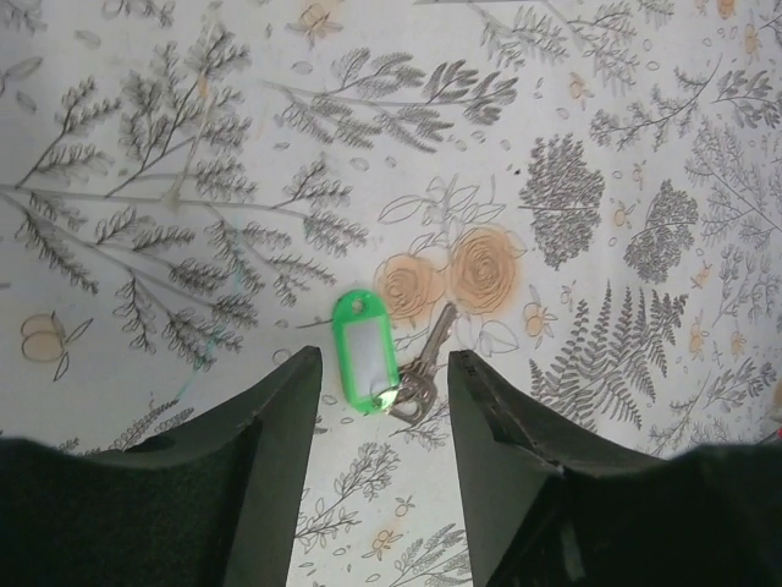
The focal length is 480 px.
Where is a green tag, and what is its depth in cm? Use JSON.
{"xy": [362, 324], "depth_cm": 18.1}
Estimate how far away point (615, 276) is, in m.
0.259
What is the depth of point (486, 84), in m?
0.198
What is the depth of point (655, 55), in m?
0.253
